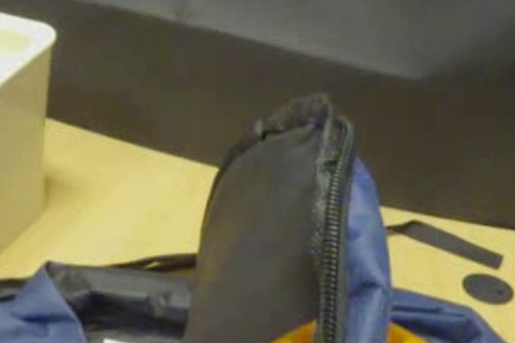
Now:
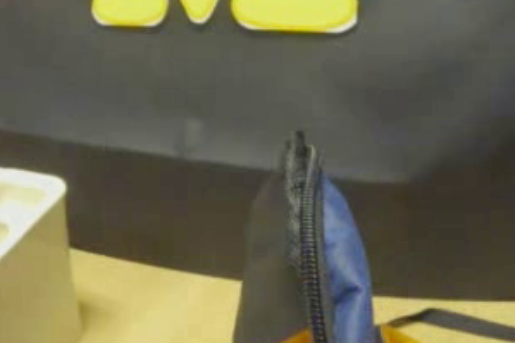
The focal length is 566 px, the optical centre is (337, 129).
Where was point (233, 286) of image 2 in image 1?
[209, 179]
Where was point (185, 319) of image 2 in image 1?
[153, 204]
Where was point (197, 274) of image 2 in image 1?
[173, 156]
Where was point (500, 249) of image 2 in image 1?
[490, 166]
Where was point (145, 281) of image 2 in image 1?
[117, 158]
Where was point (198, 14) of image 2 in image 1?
out of view
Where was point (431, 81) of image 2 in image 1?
out of view
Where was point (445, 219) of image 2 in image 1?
[442, 127]
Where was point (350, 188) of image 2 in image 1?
[351, 80]
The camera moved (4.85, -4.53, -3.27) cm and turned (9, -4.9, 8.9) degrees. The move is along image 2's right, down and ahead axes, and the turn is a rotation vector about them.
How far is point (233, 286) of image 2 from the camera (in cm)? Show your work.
In image 1: (209, 179)
Lens distortion: too large to triangulate
Depth by eye: about 68.1 cm
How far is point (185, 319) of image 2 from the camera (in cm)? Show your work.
In image 1: (153, 204)
Lens distortion: too large to triangulate
Depth by eye: about 58.6 cm
